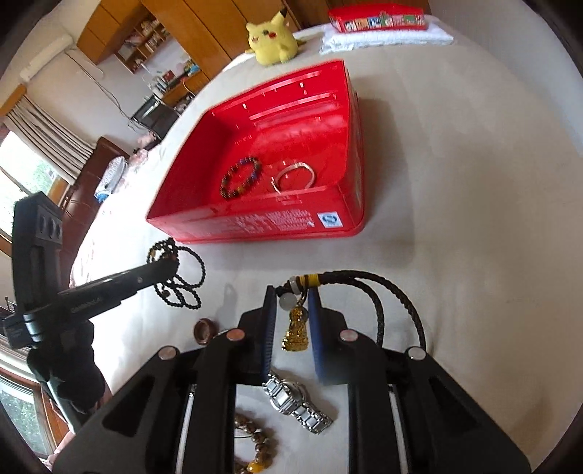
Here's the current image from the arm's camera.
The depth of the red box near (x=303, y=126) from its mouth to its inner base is 6.5 cm.
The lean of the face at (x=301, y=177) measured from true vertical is 89°.
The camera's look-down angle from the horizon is 53°.
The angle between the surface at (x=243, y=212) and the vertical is 1°.
